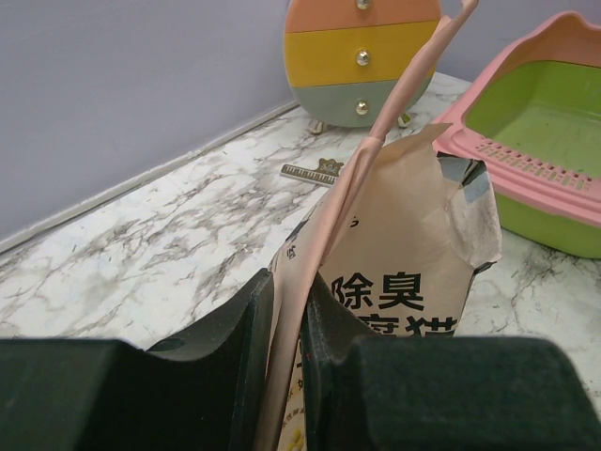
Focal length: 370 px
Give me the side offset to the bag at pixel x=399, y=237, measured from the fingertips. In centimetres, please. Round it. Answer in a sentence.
The left/right gap between the gripper fingers and the bag at pixel x=399, y=237 measures 5 cm right.
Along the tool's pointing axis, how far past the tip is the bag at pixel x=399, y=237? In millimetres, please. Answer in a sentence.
The approach depth from the fingertips to the bag at pixel x=399, y=237 is about 26 mm.
